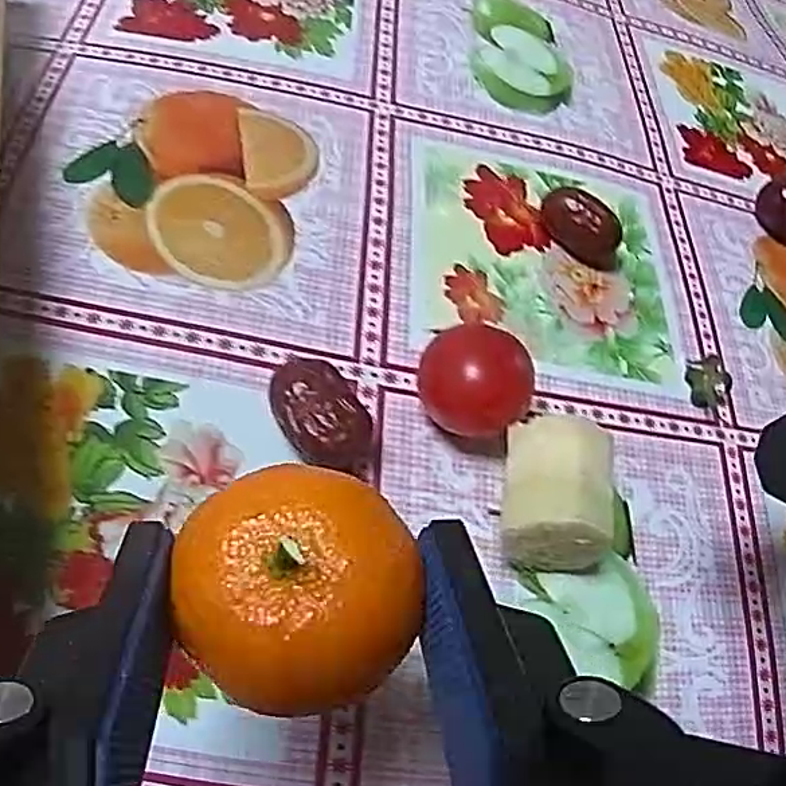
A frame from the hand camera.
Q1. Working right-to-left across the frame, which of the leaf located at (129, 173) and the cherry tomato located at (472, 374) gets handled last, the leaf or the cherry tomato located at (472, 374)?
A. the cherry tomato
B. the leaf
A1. B

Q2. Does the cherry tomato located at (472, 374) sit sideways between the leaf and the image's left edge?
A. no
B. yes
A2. A

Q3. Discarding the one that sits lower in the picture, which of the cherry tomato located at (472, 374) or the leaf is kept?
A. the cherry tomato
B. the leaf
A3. B

